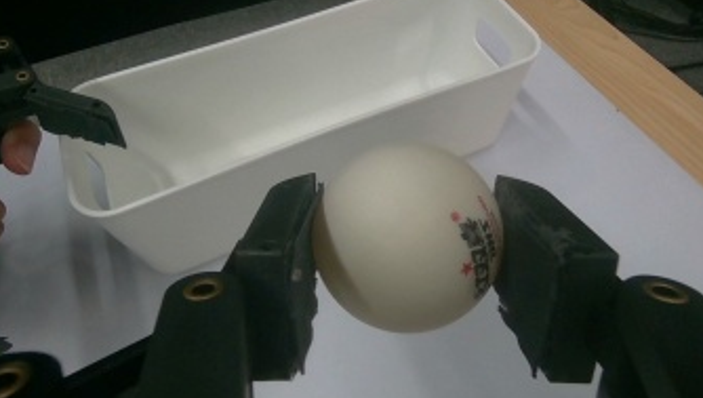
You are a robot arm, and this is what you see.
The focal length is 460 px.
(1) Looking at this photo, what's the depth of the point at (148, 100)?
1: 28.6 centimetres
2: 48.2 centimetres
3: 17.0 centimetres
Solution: 1
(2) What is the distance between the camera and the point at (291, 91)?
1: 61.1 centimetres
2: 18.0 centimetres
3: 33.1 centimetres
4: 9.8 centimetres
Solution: 3
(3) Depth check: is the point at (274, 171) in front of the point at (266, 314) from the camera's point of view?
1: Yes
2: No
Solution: 2
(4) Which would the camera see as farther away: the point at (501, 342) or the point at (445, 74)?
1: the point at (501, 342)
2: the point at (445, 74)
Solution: 2
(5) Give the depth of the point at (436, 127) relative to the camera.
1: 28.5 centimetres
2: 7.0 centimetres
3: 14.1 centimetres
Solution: 1
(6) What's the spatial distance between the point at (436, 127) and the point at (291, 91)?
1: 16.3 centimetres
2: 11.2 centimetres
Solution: 2
